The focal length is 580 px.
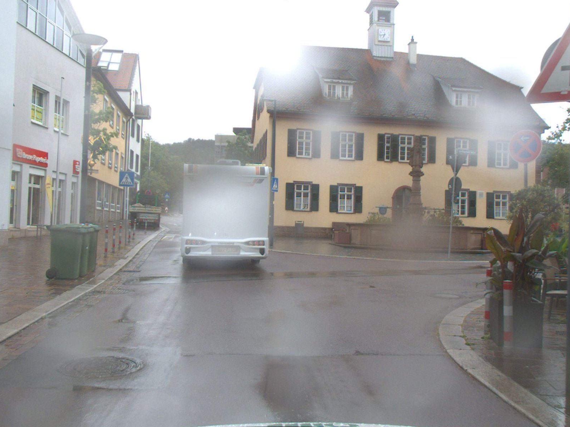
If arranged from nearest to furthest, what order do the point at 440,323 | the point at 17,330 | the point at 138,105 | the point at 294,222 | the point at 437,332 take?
1. the point at 17,330
2. the point at 437,332
3. the point at 440,323
4. the point at 294,222
5. the point at 138,105

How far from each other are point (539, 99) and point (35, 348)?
5.72 metres

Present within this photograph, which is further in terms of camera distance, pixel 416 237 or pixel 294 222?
pixel 294 222

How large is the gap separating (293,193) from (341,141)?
13.9 feet

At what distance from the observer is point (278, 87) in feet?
119

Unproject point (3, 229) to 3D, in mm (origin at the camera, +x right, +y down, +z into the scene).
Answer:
(-9336, 510, 19059)

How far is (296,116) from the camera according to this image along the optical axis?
34.1 m

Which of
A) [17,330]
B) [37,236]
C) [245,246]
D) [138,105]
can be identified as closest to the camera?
[17,330]

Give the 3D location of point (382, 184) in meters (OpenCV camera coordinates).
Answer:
(5.94, -1.71, 35.01)

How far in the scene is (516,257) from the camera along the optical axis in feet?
21.9

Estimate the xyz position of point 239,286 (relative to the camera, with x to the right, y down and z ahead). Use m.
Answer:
(-0.92, 1.40, 11.62)

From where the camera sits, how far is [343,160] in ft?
114

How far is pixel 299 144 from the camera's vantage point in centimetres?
3950

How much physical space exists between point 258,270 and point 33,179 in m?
15.8

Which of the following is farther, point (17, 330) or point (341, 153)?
point (341, 153)

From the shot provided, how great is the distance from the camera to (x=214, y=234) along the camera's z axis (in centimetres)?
1441

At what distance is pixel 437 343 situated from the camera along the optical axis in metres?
7.01

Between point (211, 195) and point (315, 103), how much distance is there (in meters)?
21.6

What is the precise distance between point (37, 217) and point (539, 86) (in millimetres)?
25970

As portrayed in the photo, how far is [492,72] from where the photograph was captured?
516cm

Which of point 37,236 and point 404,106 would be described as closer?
point 37,236

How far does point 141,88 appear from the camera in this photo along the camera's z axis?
6324cm

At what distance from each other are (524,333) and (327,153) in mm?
28628
